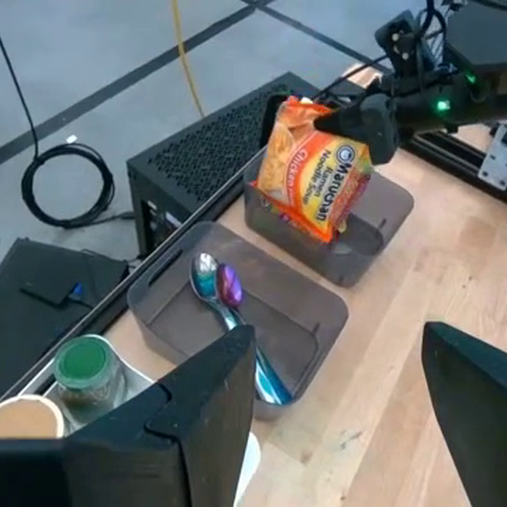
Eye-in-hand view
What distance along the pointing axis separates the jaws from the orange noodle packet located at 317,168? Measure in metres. 0.413 metres
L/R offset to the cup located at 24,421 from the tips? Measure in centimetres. 20.4 centimetres to the left
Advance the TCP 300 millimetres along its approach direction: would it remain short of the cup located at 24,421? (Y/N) N
